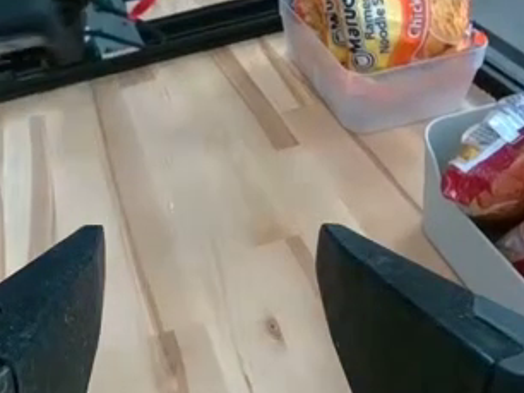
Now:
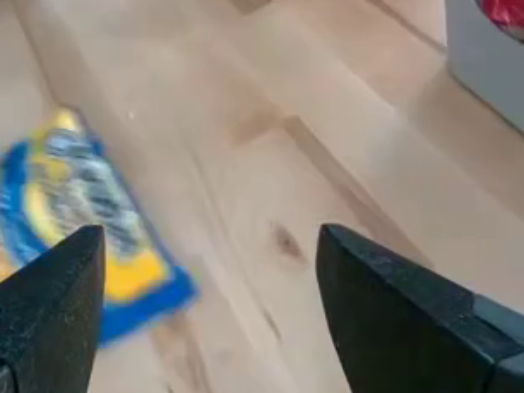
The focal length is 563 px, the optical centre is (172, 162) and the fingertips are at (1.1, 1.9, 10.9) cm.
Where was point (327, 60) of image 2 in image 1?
[332, 199]
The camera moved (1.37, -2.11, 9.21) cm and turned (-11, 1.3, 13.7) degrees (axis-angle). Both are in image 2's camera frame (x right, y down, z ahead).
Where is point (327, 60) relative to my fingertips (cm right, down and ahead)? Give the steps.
Same point in image 1: (332, 199)
Lens distortion: small
Without the rotation = (332, 199) rotated by (11, -1.3, -13.7) degrees = (312, 54)
Shift in x = 312 − 327 = -15 px
Pixels from centre = 312 − 172 = 140 px
Depth = (focal length × move right − pixels from centre × move ahead) ÷ shift = (563 × 1.37 − 140 × 9.21) ÷ (-15) = (771.31 − 1289.4) ÷ (-15) = -518.09 ÷ (-15) = 34.5 cm
Right of the camera = (x − centre x) × depth ÷ focal length = (327 − 172) × 34.5 ÷ 563 = 9.5 cm
Down from the camera = (y − centre y) × depth ÷ focal length = (60 − 162) × 34.5 ÷ 563 = -6.3 cm
From the fingertips = (right, down, depth) − fingertips = (9.5, -6.3, 34.5) − (1.1, 1.9, 10.9) = (8.4, -8.2, 23.6) cm
Between the fingers? no
